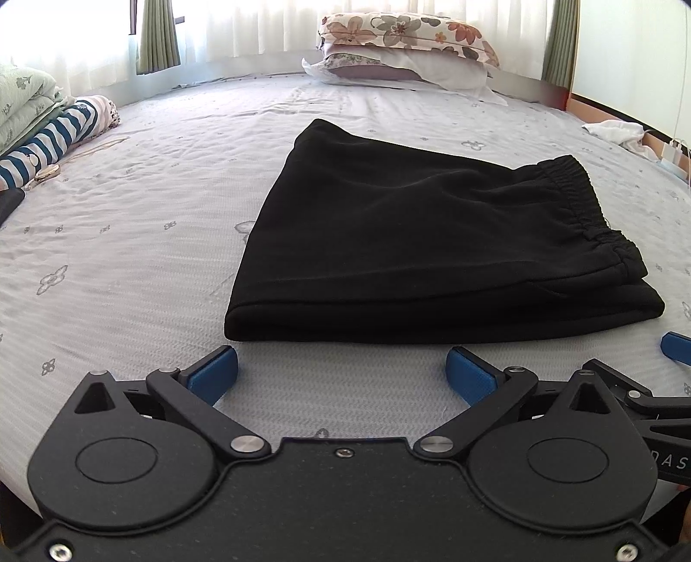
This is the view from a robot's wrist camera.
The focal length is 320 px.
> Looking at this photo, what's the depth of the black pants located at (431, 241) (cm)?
20.1 centimetres
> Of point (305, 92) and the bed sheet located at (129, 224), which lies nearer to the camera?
the bed sheet located at (129, 224)
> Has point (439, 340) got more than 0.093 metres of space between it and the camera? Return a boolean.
true
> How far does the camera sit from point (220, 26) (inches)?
48.9 inches
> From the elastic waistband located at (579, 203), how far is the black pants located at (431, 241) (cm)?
18.4 centimetres
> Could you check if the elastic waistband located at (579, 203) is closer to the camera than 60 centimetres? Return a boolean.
true
